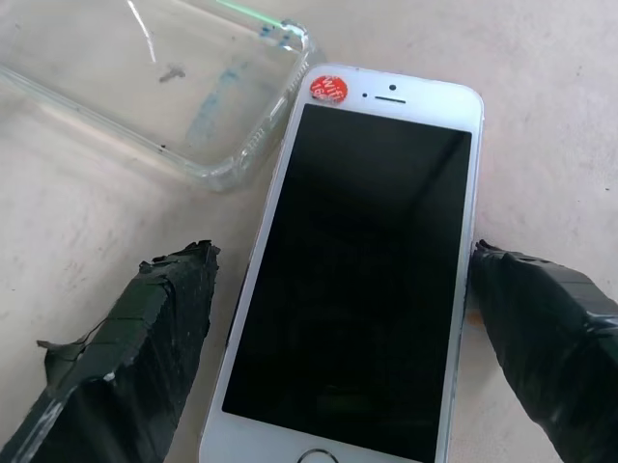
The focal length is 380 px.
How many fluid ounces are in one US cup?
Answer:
8 fluid ounces
Which lies at a shorter distance from the camera: the surface at (x=492, y=421) or the surface at (x=517, y=158)?
Answer:
The surface at (x=492, y=421).
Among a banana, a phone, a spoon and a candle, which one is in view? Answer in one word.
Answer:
Phone
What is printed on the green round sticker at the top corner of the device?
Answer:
The sticker is red, not green.
Tell me the distance from the camera to the black screen at (x=357, y=270). Round it.
Answer:
10 cm.
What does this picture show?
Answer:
A white smartphone with a dark screen lies on a pale surface between two black-wrapped gripper fingers, with a clear plastic case nearby.
Find the distance between the surface at (x=400, y=111) and the camera. Round it.
Answer:
11 cm.
